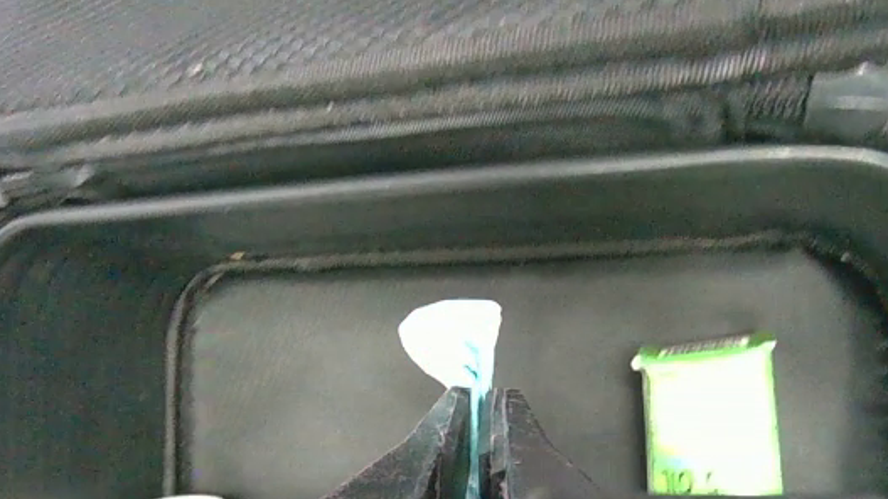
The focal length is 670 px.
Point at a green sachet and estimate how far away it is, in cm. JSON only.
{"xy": [706, 417], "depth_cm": 16.4}
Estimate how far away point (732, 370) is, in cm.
16.3
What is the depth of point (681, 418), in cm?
16.6
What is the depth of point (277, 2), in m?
0.137
